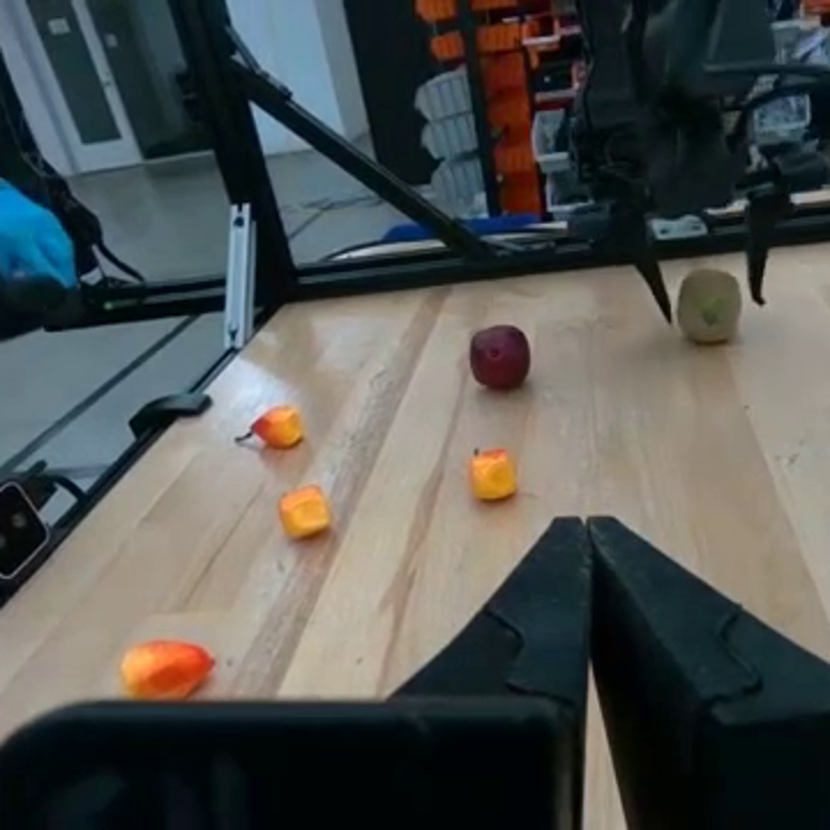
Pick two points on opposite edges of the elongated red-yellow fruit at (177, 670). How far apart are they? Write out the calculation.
Actual size ≈ 3.6 cm
Opposite edges: (121, 670), (210, 670)
Apparent size = 210 - 121 = 89 px
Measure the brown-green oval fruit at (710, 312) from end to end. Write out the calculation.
Actual size ≈ 5.2 cm
Opposite edges: (710, 270), (710, 342)
Apparent size = 342 - 270 = 72 px
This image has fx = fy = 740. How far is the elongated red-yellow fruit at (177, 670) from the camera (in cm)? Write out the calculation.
Distance = focal length · actual size / apparent size = 740 · 3.6 / 89 = 29.9 cm
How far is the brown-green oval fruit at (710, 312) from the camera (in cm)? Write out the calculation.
Distance = focal length · actual size / apparent size = 740 · 5.2 / 72 = 53.4 cm
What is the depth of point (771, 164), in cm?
51.1
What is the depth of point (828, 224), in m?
0.714
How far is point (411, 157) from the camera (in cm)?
378.0
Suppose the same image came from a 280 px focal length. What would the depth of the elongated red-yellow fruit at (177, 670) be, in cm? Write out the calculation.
Distance = focal length · actual size / apparent size = 280 · 3.6 / 89 = 11.3 cm
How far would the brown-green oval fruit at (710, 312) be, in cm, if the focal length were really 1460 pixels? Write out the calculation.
Distance = focal length · actual size / apparent size = 1460 · 5.2 / 72 = 105.4 cm
